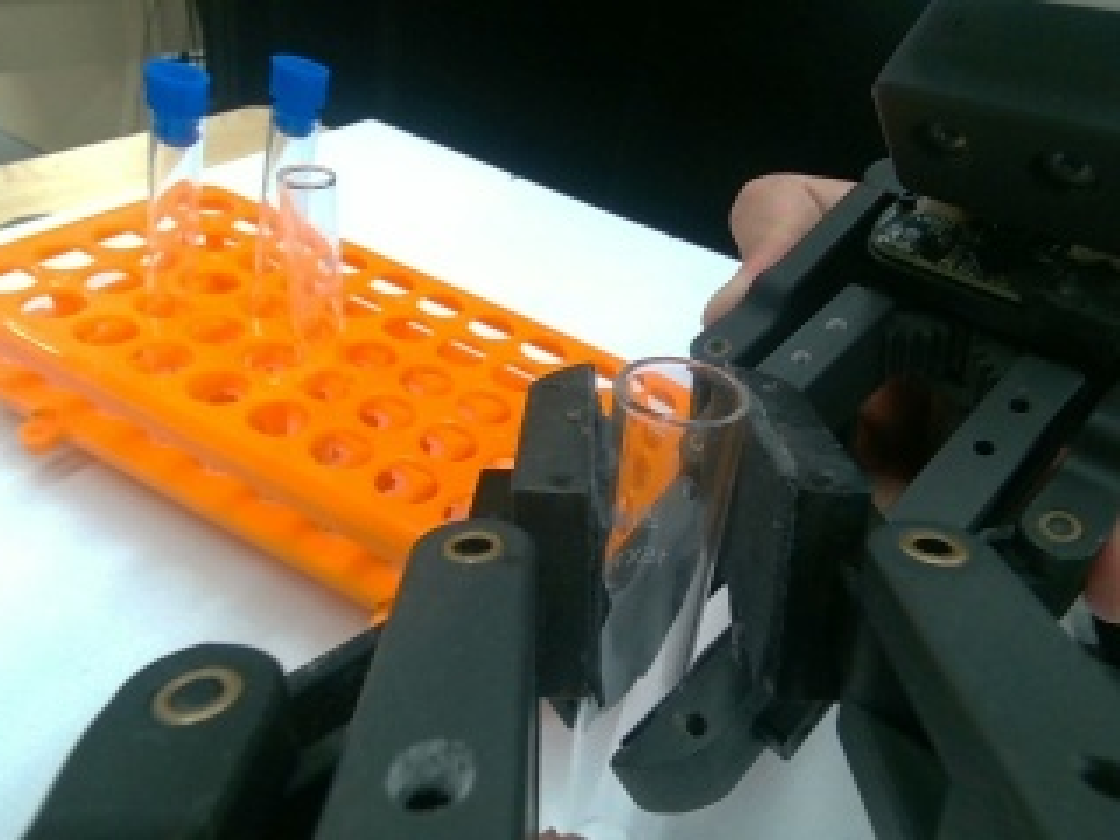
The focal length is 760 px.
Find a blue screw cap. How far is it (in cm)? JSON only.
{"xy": [302, 78], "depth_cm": 22.4}
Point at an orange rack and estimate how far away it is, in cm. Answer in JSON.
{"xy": [323, 446], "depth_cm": 22.2}
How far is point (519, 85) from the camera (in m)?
1.172
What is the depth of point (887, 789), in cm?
6.9
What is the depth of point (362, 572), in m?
0.220
